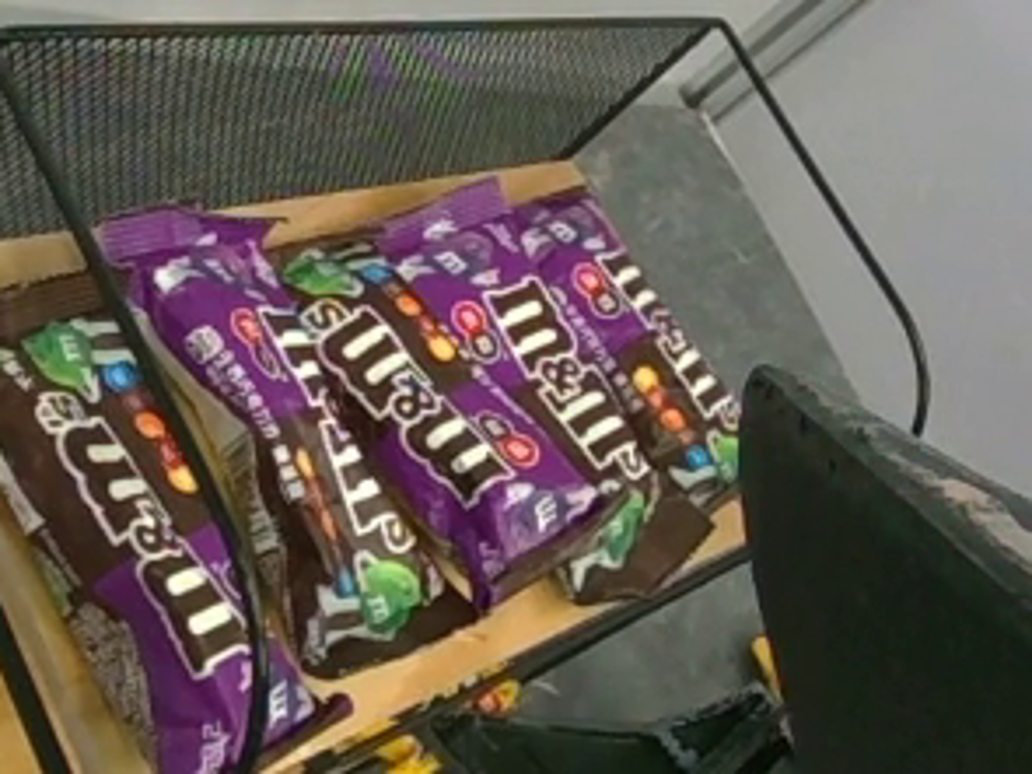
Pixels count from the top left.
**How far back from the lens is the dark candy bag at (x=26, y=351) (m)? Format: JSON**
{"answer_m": 0.346}

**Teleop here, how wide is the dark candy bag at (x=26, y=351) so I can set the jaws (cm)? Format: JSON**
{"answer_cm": 4.0}

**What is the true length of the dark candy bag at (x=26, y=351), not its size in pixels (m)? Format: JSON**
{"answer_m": 0.113}

